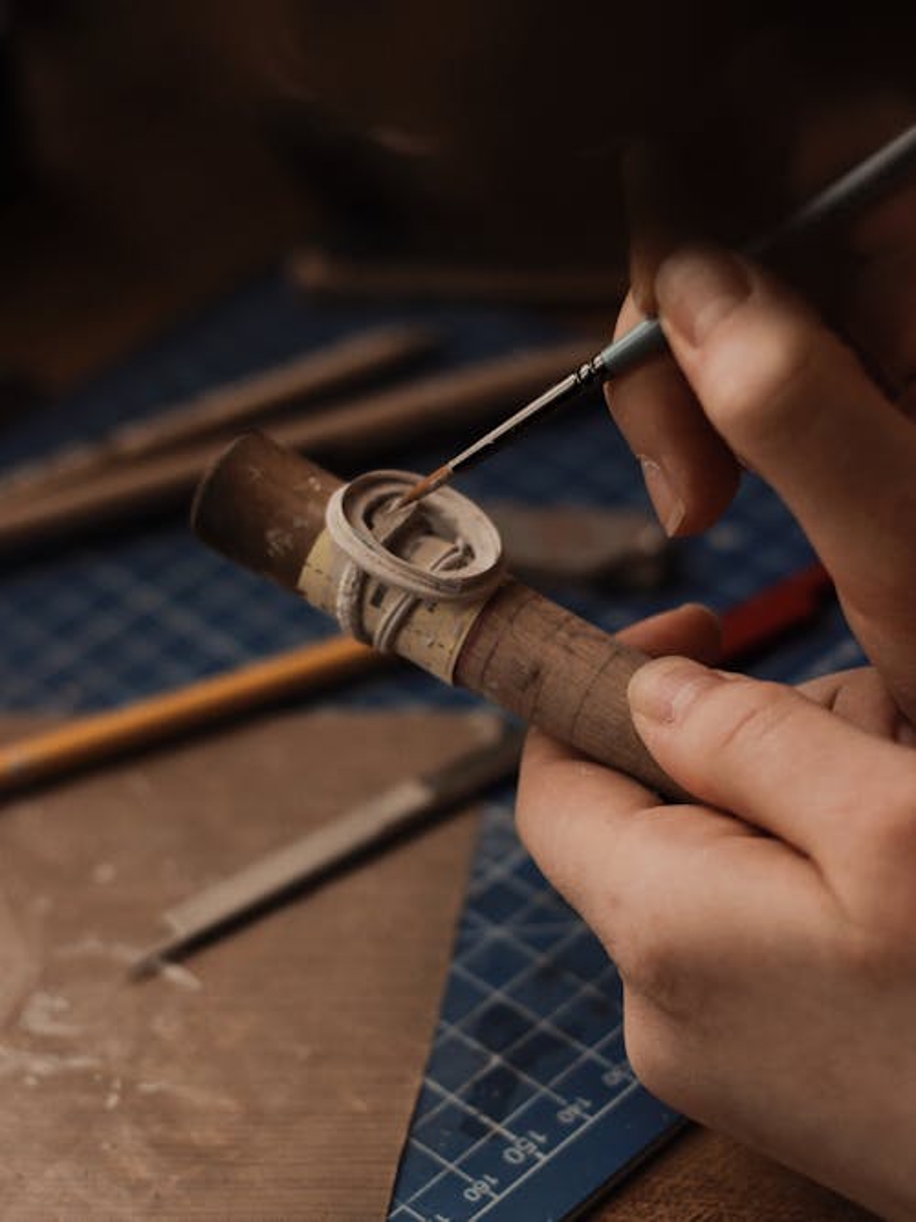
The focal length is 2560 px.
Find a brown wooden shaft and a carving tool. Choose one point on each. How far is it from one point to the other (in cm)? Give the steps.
Brown wooden shaft: at (499, 643), depth: about 38.7 cm
Carving tool: at (339, 841), depth: about 45.5 cm
Offset in the image plane: about 4.5 cm
Depth offset = 45.5 - 38.7 = 6.8 cm
Total distance = sqrt(offset in the image plane^2 + depth offset^2) = sqrt(4.5^2 + 6.8^2) = 8.2 cm
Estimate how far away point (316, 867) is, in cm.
45.2
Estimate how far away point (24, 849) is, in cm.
46.5
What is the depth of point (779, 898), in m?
0.344
